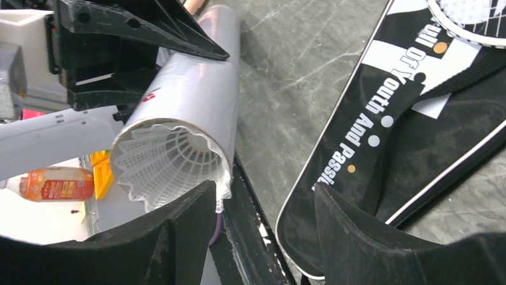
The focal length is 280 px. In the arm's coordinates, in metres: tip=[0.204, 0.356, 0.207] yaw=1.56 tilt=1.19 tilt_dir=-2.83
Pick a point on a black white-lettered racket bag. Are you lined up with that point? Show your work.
Black white-lettered racket bag: pixel (398, 150)
Where the gripper would land if lowered straight down: (375, 196)
Gap right in the image ≈ 0.025 m
Gap up in the image ≈ 0.046 m
Image right, in the arm's axes = (cos(yaw), sin(yaw)) = (cos(1.56), sin(1.56)) = (0.011, 1.000)
Image up, in the arm's axes = (-sin(yaw), cos(yaw)) = (-1.000, 0.011)
Move = gap right × image right + gap up × image up = 0.025 × (0.011, 1.000) + 0.046 × (-1.000, 0.011) = (-0.046, 0.026) m
New position = tip + move = (0.204, 0.356) + (-0.046, 0.026) = (0.158, 0.382) m
Length of the move = √((-0.046)² + 0.026²) = 0.053 m
Lined up (within 0.02 m)? 0.053 ≥ 0.02, so no
